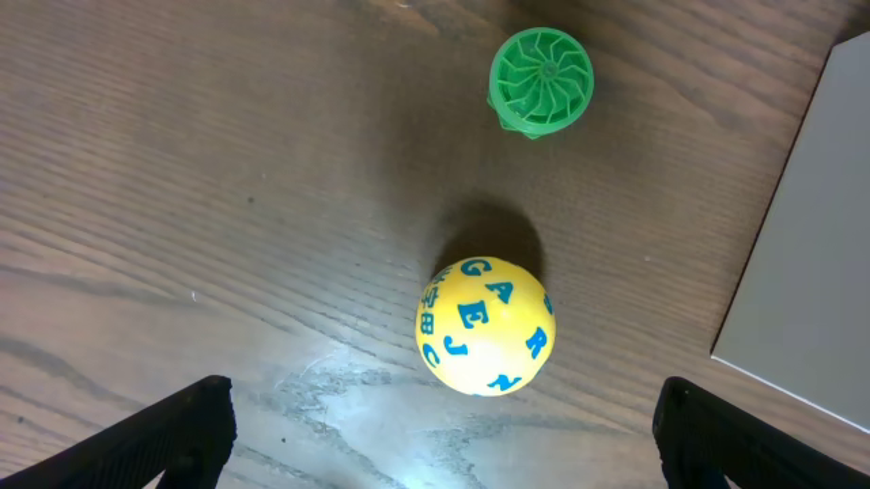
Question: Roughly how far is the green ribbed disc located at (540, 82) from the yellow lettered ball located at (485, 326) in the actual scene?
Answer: Looks like 12.3 cm.

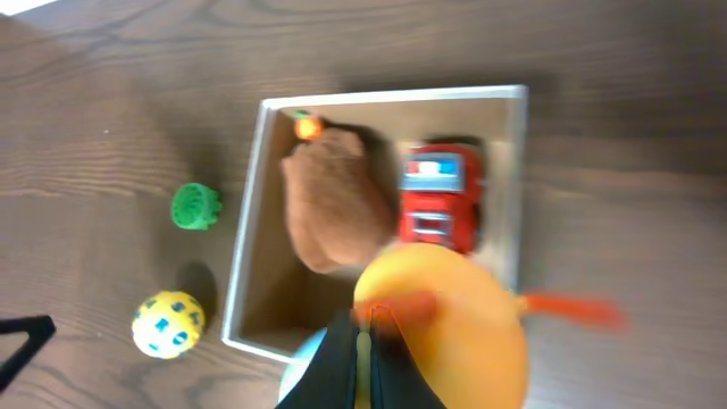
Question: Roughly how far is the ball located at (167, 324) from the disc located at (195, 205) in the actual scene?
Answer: Looks like 12.5 cm.

